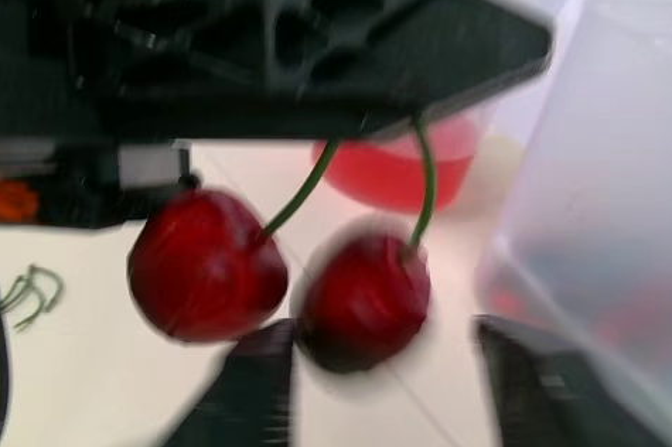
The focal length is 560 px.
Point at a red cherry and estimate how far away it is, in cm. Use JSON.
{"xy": [204, 269], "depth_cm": 9.1}
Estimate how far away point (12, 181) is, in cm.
10.5
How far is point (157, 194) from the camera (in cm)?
12.2
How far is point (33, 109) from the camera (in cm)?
7.8
